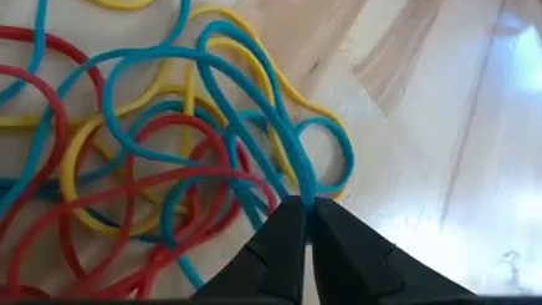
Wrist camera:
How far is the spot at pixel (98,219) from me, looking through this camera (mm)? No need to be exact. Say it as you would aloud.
ninety-seven millimetres
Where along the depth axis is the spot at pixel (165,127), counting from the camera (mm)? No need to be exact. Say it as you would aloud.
one hundred fourteen millimetres
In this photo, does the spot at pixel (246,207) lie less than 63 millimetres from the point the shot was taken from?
no
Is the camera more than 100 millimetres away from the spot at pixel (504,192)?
yes
